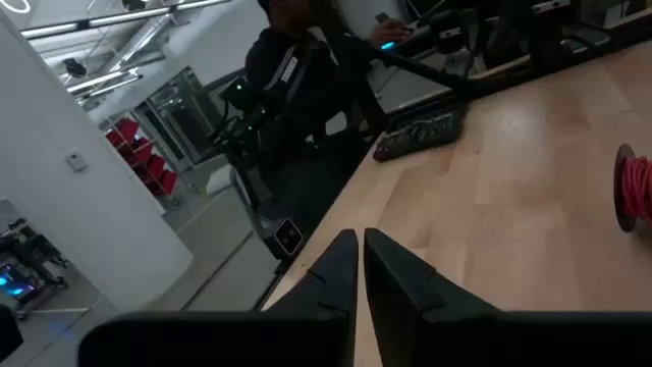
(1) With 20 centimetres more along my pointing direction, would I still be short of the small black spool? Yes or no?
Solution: No
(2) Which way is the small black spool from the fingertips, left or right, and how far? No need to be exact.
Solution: 23 centimetres to the right
